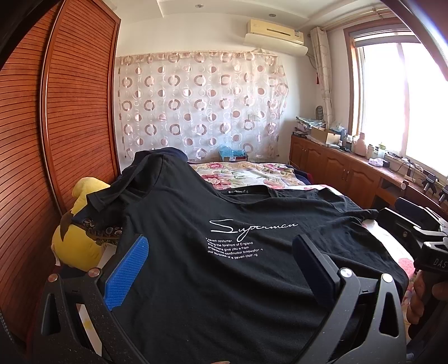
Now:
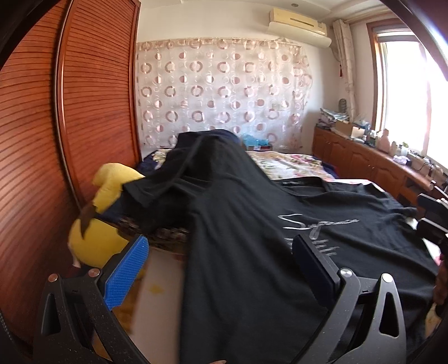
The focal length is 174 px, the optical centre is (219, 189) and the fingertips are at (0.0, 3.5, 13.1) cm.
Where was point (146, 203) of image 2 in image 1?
[99, 209]
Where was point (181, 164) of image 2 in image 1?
[129, 178]
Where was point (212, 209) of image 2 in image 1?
[142, 213]
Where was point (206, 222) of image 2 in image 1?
[134, 222]
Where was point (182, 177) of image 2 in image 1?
[128, 189]
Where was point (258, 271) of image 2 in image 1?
[171, 264]
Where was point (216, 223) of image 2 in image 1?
[142, 223]
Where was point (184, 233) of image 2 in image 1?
[122, 230]
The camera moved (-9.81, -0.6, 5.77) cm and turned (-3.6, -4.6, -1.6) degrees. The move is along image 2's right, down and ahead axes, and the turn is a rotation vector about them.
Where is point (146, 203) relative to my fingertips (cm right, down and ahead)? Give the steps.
In image 1: (99, 209)
Lens distortion: too large to triangulate
Depth ≈ 22.3 cm
Right of the camera ≈ -10.1 cm
Down from the camera ≈ 2.0 cm
Offset = (right, down, depth) − fingertips = (-10.1, 2.0, 22.3) − (0.0, 3.5, 13.1) = (-10.1, -1.5, 9.2) cm
Between the fingers? no
